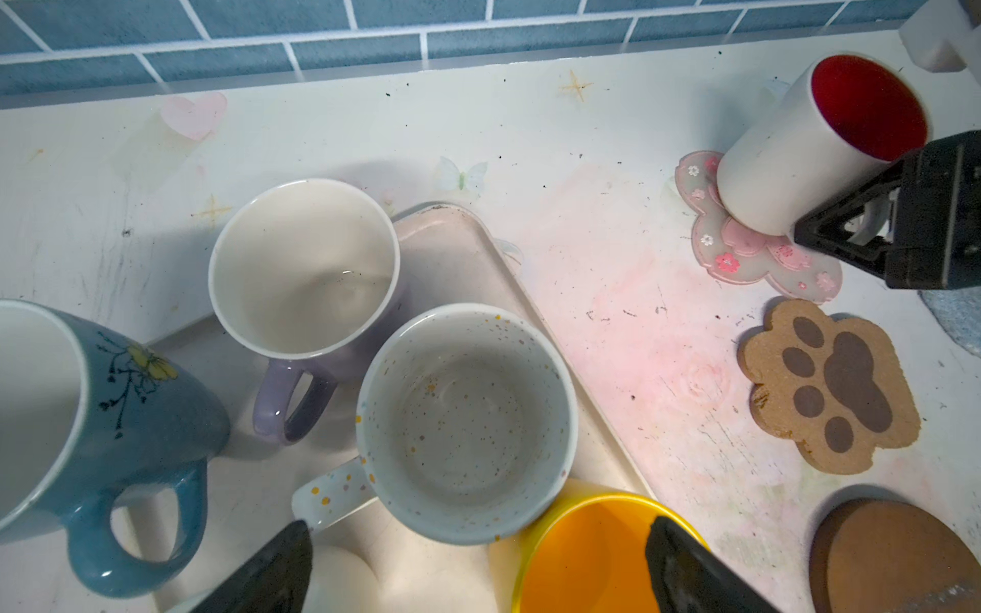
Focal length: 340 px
Q1. What move, in inches along the camera axes (x right, y forward, z up), would bring the gripper's fingertips exactly to the speckled mug?
A1. [-0.3, 5.2, -0.3]

